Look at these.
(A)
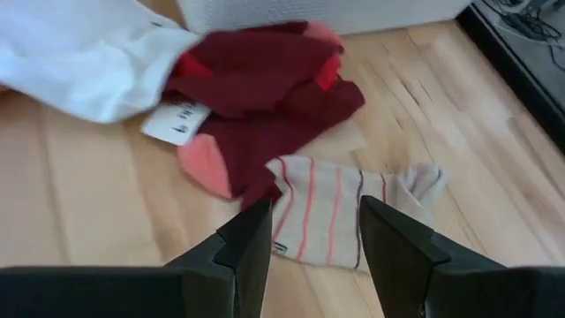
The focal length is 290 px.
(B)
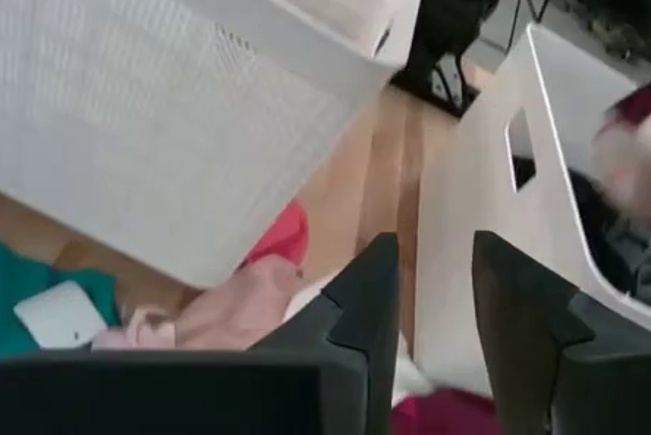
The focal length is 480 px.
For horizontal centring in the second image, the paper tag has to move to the right.
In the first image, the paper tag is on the left.
